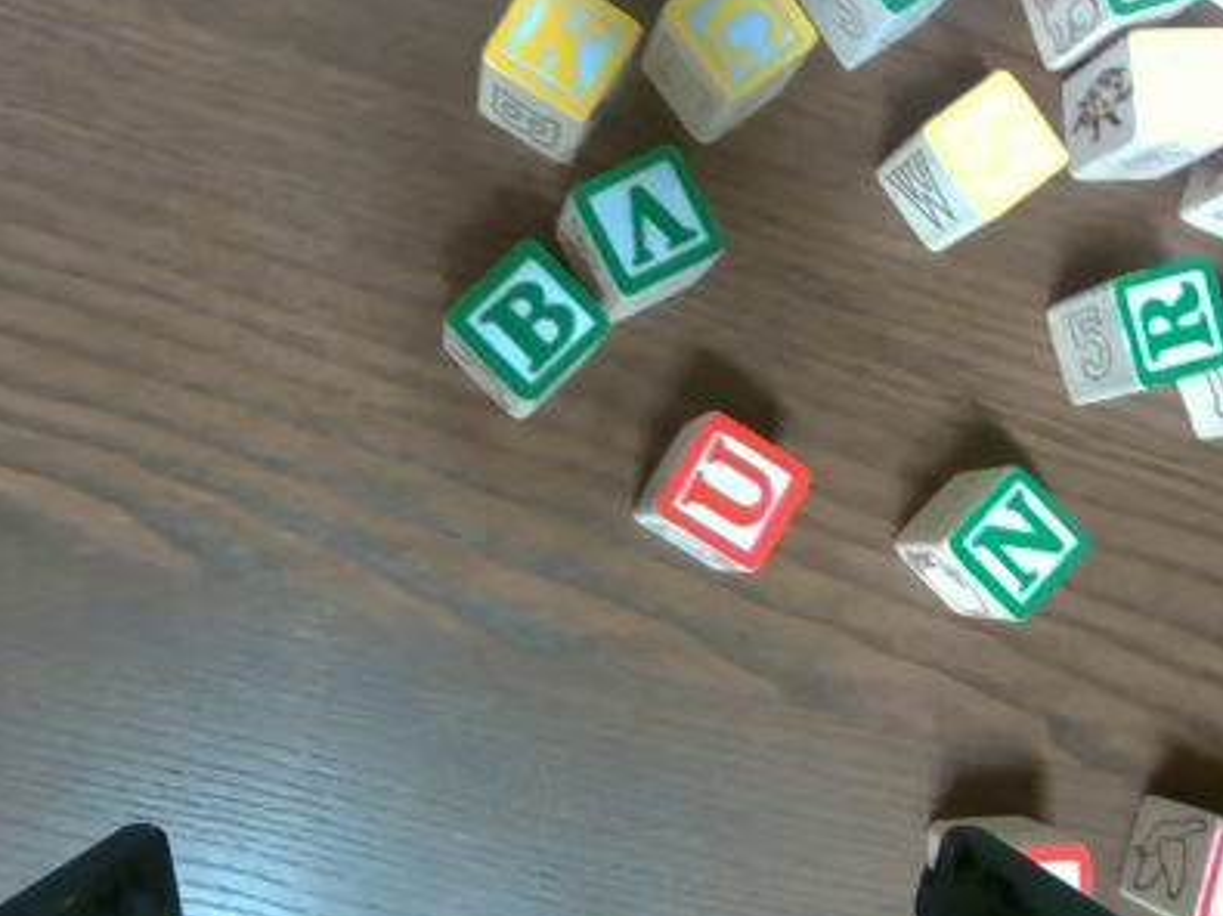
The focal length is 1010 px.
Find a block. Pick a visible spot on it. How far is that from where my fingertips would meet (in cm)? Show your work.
Where the fingertips would meet: pixel (533, 886), depth: about 9.5 cm
Block: pixel (568, 35), depth: about 24.7 cm
Ahead = object depth - fingertip depth = 24.7 - 9.5 = 15.2 cm
Right of the fingertips: about 0.7 cm
Down from the fingertips: about -15.5 cm
Total distance = sqrt(ahead^2 + right^2 + down^2) = sqrt(15.2^2 + 0.7^2 + (-15.5)^2) = 21.7 cm
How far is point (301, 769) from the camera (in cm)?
26.5
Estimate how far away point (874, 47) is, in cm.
27.6
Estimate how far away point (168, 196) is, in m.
0.265
